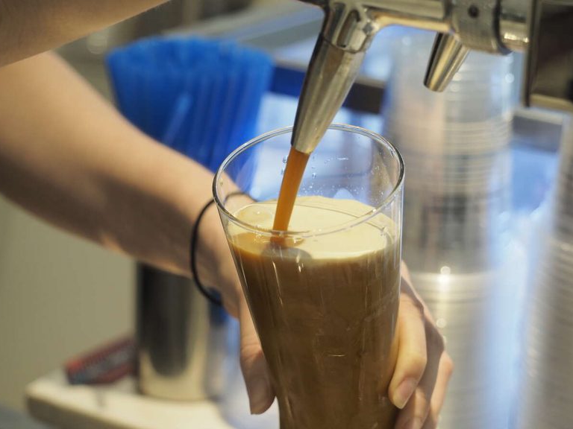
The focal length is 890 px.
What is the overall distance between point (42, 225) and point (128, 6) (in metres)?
2.36

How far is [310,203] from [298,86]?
0.67 meters

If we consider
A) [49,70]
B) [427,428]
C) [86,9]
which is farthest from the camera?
[49,70]

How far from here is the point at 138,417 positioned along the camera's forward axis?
0.89m

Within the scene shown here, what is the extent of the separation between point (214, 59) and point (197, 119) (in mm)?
84

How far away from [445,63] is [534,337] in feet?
1.08

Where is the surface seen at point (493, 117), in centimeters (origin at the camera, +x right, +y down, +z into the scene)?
(18, -8, 76)

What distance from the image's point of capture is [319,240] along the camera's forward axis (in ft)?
1.44

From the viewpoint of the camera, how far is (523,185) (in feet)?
2.90

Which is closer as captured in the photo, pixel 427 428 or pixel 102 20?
pixel 102 20

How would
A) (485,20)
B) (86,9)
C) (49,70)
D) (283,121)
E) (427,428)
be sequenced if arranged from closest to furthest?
1. (485,20)
2. (86,9)
3. (427,428)
4. (49,70)
5. (283,121)

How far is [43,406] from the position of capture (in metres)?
0.94

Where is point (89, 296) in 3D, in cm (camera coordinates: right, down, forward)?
(-53, 22, 241)

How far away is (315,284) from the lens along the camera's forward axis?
445 millimetres

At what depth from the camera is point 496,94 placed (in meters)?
0.76

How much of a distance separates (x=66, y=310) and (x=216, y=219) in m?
1.77

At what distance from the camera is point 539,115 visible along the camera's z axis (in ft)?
3.28

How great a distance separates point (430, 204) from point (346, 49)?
41cm

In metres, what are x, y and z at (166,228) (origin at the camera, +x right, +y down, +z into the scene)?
(-0.10, 0.01, 0.77)

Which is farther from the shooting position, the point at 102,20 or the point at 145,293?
the point at 145,293

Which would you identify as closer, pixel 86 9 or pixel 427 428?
pixel 86 9

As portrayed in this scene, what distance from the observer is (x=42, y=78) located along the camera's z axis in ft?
2.78

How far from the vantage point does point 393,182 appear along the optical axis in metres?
0.47
